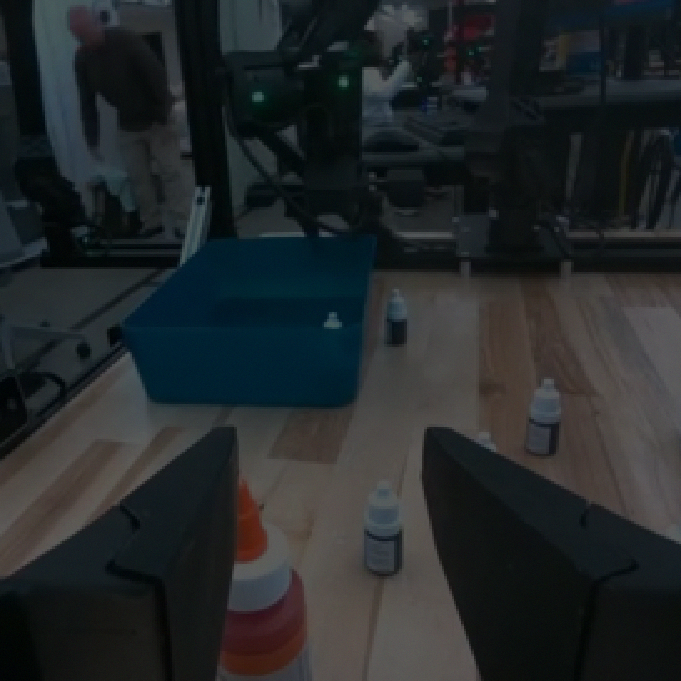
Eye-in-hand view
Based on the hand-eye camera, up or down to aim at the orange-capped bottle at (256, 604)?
Down.
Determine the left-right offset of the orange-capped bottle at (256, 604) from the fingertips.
From here, 1.5 cm left.
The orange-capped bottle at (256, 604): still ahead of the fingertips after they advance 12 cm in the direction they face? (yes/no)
no
